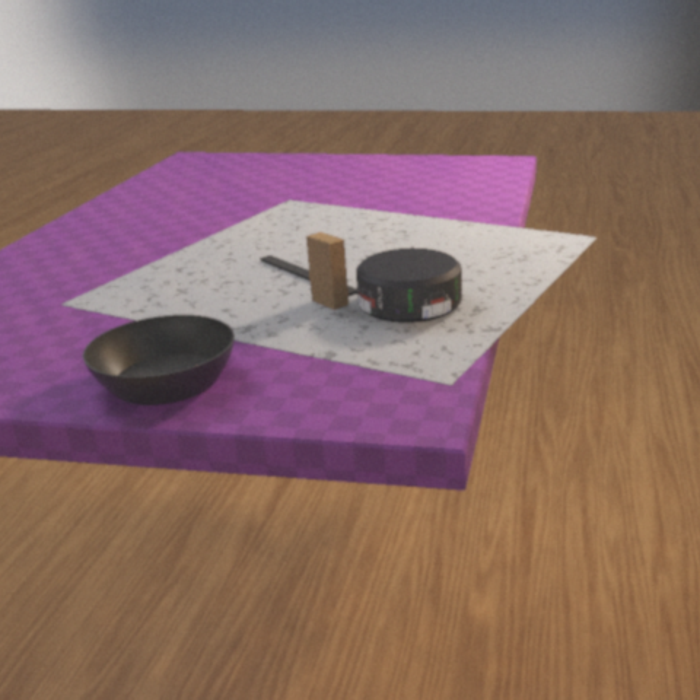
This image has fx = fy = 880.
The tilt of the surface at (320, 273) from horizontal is 90 degrees.
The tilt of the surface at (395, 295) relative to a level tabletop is 89 degrees.
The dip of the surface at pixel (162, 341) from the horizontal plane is 59 degrees.
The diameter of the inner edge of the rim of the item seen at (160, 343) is 97 millimeters.
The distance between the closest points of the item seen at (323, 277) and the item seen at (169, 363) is 105 millimeters.
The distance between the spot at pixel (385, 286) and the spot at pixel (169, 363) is 168 millimeters.
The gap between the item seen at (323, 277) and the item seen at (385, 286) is 7 millimeters.
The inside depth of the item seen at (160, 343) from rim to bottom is 26 millimeters.
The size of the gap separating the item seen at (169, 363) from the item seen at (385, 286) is 115 millimeters.
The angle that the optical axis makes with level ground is 25 degrees.
